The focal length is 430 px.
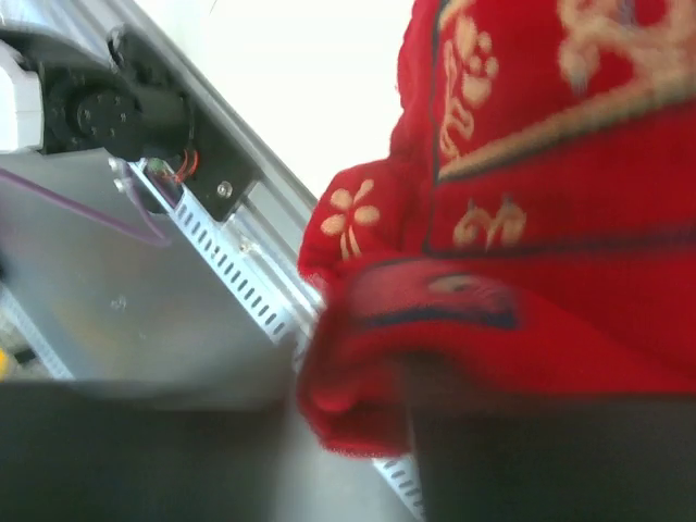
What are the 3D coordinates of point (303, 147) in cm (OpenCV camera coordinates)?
(-4.2, -9.8, 35.8)

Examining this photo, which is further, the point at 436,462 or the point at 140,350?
the point at 140,350

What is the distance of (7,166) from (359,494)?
576 mm

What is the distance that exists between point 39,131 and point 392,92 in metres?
0.239

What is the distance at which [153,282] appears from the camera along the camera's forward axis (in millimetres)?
476

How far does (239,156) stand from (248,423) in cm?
34.3

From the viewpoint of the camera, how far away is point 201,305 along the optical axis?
1.493ft

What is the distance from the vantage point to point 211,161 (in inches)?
15.52

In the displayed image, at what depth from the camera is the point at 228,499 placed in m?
0.068

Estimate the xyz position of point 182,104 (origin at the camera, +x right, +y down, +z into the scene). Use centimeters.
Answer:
(-15.5, -14.3, 38.2)

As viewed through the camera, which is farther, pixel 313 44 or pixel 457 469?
pixel 313 44

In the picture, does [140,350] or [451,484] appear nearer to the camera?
[451,484]

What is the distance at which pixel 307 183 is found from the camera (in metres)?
0.365

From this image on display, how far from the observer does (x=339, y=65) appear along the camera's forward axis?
33.0cm

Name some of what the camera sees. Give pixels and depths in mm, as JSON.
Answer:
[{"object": "slotted rail", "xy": [234, 273], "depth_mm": 423}]

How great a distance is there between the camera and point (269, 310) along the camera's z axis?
41.6 centimetres

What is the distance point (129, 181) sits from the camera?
0.458 meters

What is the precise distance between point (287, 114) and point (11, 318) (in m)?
0.562
